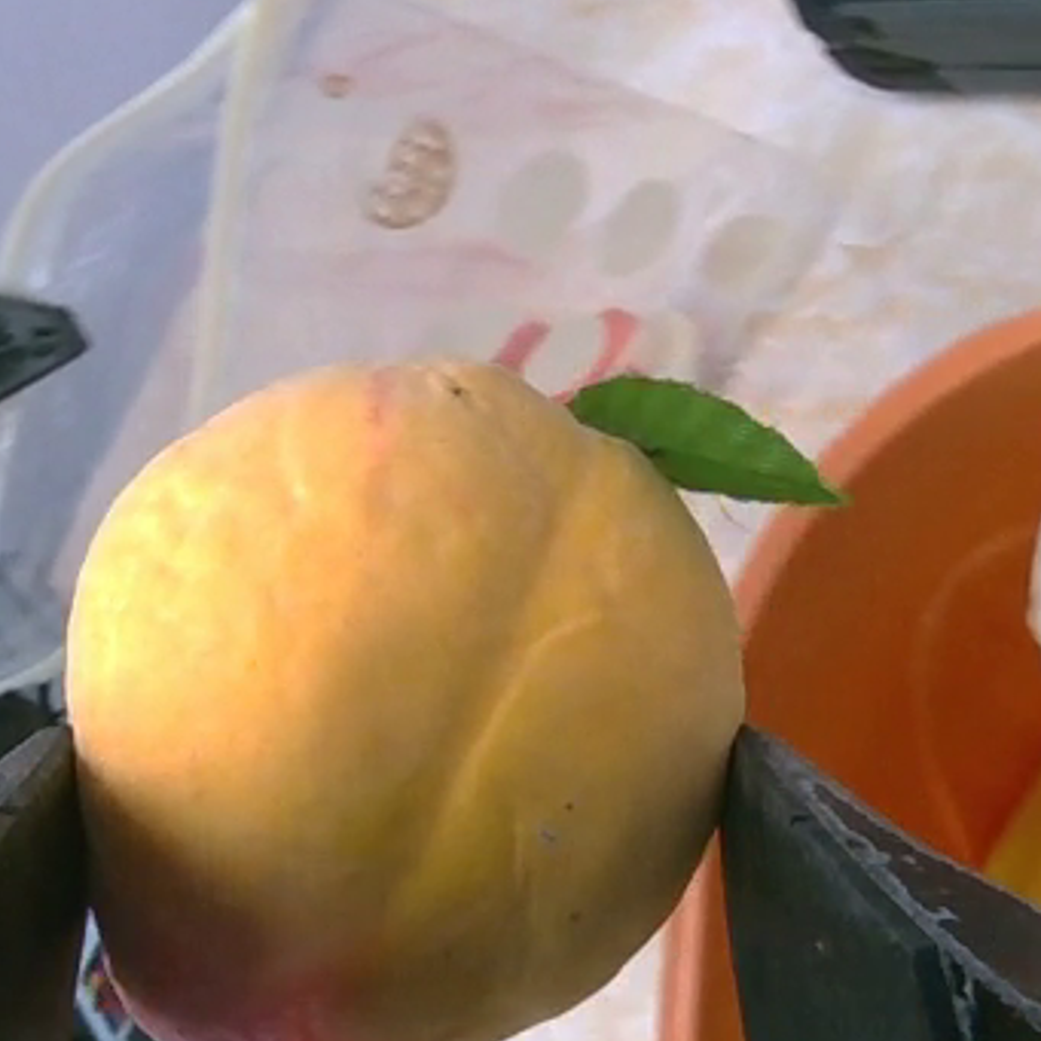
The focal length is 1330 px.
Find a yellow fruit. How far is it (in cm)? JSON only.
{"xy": [401, 636], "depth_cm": 12.0}
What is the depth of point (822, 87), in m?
0.485
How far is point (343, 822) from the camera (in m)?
0.119
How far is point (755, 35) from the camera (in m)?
0.520
